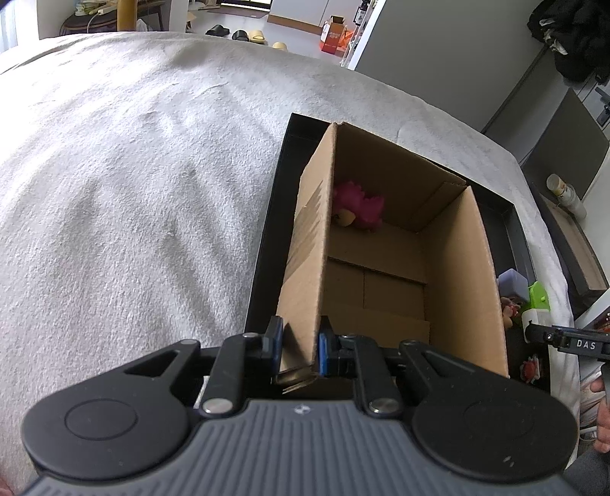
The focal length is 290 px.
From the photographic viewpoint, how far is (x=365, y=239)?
0.962 ft

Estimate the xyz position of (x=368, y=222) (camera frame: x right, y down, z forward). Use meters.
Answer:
(0.066, -0.032, 0.275)

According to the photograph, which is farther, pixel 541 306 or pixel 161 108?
pixel 161 108

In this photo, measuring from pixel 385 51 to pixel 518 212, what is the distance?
130.5 cm

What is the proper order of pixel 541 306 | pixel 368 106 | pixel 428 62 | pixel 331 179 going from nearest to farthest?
1. pixel 331 179
2. pixel 541 306
3. pixel 368 106
4. pixel 428 62

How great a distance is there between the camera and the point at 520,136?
3.796 feet

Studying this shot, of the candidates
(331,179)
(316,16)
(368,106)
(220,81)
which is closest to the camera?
(331,179)

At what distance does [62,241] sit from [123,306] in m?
0.108

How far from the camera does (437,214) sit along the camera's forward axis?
0.293m

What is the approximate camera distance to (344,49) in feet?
5.958

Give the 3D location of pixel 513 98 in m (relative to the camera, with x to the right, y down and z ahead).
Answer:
(1.336, -0.984, 1.197)

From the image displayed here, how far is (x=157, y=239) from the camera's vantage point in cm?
24.5

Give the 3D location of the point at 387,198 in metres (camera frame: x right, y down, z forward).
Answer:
(0.091, -0.059, 0.285)

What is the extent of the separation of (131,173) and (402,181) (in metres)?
0.298

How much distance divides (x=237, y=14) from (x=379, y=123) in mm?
2825

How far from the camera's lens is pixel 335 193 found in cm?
26.4

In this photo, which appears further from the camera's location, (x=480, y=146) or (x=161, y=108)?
(x=480, y=146)

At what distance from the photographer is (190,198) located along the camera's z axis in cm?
27.7

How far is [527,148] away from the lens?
1.105 metres

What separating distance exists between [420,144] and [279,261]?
411mm

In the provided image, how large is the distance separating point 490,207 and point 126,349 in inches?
22.37

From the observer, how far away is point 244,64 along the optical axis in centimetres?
49.3

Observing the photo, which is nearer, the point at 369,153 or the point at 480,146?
the point at 369,153
